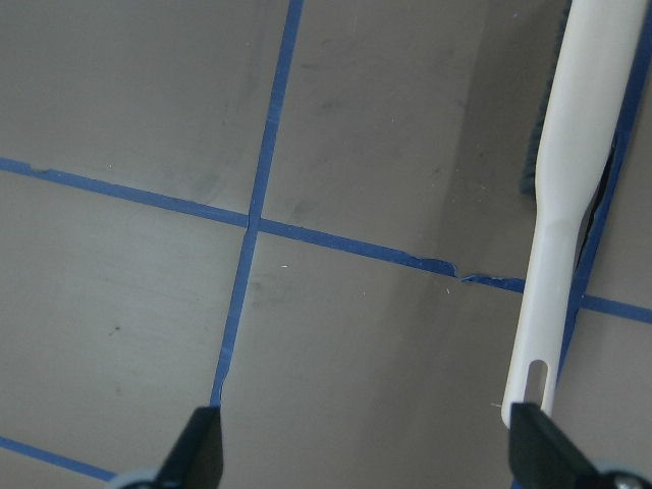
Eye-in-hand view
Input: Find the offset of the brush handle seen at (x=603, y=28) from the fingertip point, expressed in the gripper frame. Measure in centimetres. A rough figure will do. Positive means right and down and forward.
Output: [14, -17, 12]
